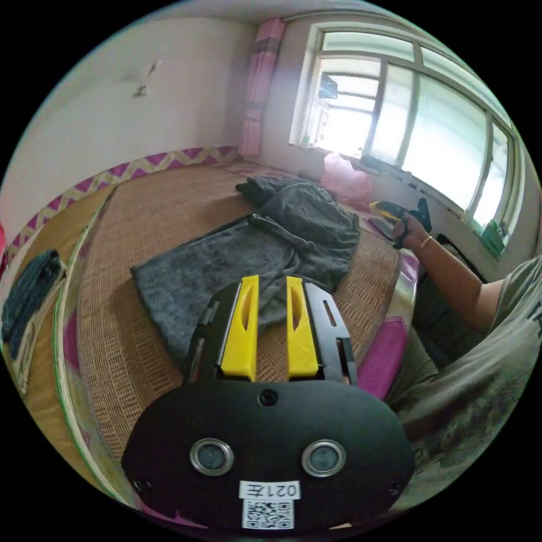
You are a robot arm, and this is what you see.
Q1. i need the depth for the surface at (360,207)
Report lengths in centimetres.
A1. 91.8

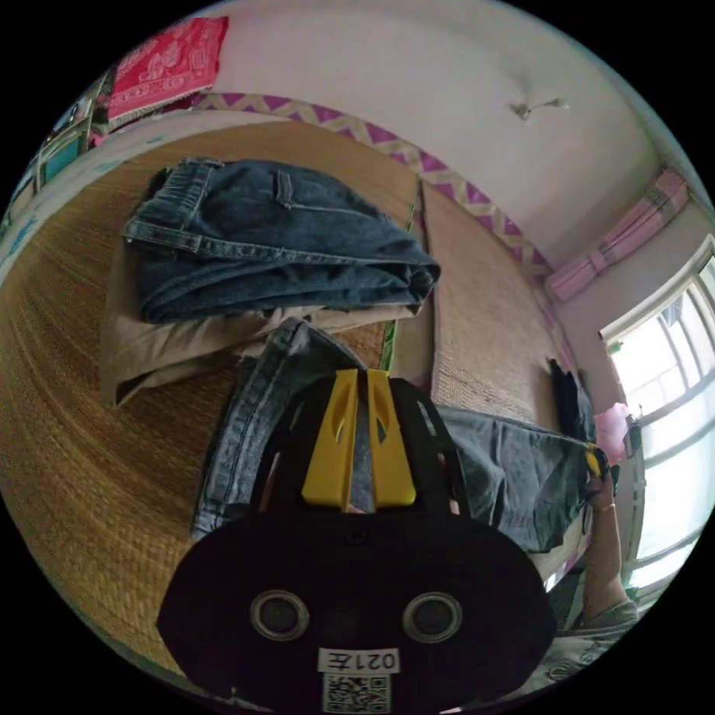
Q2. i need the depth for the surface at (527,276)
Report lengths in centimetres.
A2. 140.0

